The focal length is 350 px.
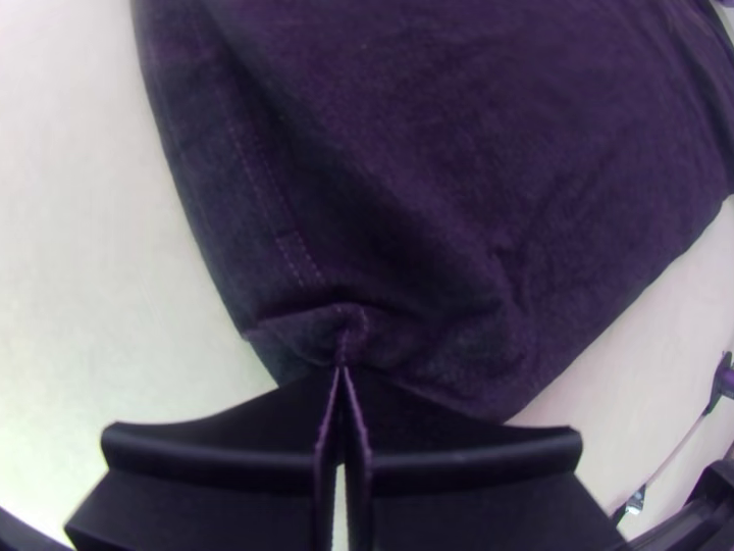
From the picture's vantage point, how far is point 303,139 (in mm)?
106

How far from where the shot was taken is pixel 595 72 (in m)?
0.13

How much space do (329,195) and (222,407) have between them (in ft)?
0.28

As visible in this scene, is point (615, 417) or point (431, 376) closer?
point (431, 376)

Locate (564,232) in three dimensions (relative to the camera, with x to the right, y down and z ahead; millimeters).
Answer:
(85, -19, 134)

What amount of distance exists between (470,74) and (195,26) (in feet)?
0.35

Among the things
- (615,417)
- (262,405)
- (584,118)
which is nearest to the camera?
(262,405)

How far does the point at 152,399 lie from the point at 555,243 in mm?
172

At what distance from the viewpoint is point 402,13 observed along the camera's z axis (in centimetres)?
11.0

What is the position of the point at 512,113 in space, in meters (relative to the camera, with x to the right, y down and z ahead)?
(0.061, -0.066, 0.125)

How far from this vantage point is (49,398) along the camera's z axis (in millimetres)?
97

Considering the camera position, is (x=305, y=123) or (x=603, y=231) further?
(x=603, y=231)

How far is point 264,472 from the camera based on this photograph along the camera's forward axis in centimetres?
3.7

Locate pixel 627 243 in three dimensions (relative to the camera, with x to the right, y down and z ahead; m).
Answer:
(0.134, -0.017, 0.143)

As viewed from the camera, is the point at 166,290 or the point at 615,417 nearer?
the point at 166,290

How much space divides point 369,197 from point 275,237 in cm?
3.2

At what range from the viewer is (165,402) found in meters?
0.11

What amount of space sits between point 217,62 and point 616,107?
19.1 cm

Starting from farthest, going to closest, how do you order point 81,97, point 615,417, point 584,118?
point 615,417 → point 584,118 → point 81,97

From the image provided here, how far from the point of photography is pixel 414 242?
0.381ft

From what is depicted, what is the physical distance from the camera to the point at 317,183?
0.11 meters

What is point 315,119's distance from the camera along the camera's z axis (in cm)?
10.4

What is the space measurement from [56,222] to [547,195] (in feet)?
0.65
